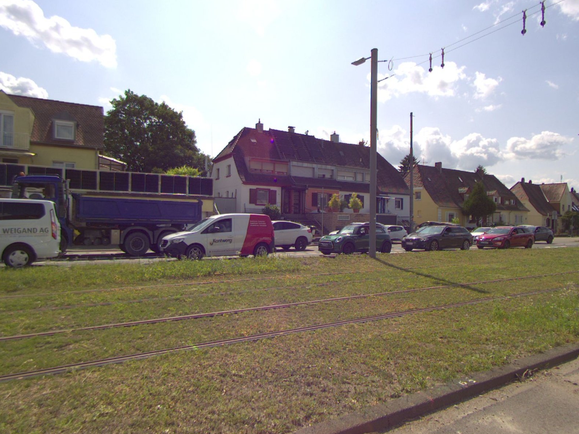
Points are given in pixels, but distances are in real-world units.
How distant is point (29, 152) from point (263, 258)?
21513 millimetres

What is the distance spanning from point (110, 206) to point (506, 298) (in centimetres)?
1448

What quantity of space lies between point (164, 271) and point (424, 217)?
4494cm

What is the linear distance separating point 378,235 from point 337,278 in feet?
28.2

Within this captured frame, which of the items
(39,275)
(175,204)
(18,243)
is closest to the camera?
(39,275)

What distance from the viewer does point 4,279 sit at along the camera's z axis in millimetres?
7825

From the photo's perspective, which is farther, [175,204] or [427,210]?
[427,210]

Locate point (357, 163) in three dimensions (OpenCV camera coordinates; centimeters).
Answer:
(775, -582, 4126)

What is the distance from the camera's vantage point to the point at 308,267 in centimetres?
1170

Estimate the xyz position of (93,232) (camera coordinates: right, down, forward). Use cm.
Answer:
(-834, 65, 1500)

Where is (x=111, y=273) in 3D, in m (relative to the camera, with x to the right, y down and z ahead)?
(-4.54, 1.37, 8.99)

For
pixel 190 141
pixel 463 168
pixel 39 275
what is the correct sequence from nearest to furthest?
pixel 39 275
pixel 190 141
pixel 463 168

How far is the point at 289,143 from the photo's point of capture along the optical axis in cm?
3900

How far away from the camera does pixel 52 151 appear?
2469 centimetres

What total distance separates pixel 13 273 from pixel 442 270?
11.7 metres

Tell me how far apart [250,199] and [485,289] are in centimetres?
2625

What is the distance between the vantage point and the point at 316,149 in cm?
4103

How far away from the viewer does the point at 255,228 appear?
14.2 metres

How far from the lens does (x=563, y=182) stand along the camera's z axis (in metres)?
71.0

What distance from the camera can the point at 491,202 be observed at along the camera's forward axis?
4798 centimetres

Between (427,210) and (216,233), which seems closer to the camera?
(216,233)

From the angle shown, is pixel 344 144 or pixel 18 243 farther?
pixel 344 144

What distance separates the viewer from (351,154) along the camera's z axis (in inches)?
1737
